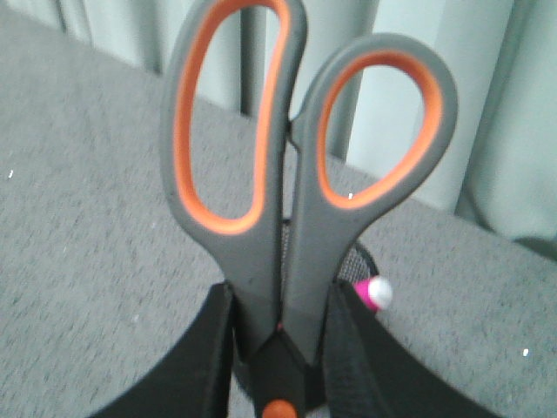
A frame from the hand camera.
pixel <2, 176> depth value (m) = 0.422
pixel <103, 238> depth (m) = 0.376
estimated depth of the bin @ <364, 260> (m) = 0.263
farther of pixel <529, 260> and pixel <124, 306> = pixel <529, 260>
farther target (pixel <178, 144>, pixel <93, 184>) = pixel <93, 184>
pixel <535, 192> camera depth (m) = 0.429
